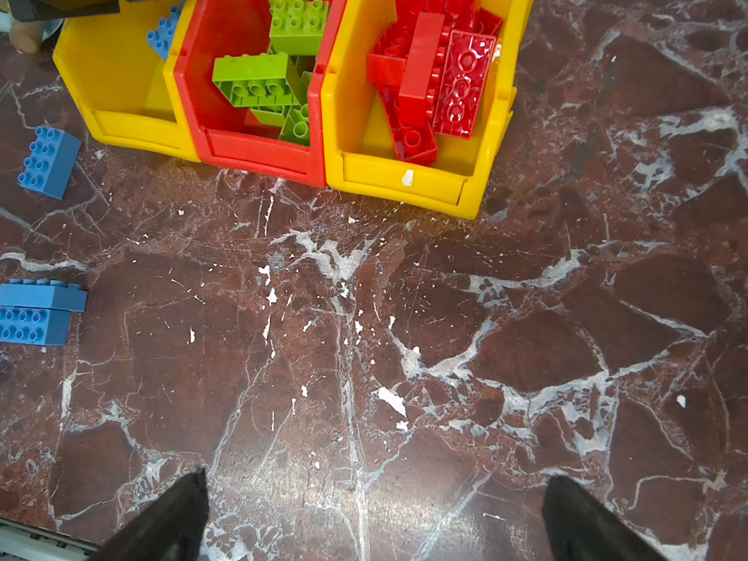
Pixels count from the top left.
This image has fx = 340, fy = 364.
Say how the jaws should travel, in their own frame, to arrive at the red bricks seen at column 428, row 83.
right by 1.7 inches, up by 4.1 inches, forward by 8.4 inches
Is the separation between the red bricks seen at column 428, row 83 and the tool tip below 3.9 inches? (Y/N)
N
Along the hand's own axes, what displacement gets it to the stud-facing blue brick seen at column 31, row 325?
left by 12.5 inches, down by 3.3 inches, forward by 8.6 inches
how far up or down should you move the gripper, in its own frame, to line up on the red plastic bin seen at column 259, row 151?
up by 2.3 inches
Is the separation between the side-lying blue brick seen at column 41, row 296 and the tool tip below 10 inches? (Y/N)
N
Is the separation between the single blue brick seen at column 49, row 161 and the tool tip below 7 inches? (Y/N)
N
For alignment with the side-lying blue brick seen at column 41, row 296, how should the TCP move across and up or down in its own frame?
left by 11.7 inches, down by 2.1 inches
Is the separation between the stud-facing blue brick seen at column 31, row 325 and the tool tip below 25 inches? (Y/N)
Y
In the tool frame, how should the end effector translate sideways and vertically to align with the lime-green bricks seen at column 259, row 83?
left by 3.4 inches, up by 4.2 inches
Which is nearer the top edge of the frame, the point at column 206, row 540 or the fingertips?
the fingertips
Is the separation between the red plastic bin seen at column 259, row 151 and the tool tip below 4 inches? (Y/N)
N
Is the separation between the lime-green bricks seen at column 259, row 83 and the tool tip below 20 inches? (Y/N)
Y
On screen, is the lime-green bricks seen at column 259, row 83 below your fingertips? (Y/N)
N
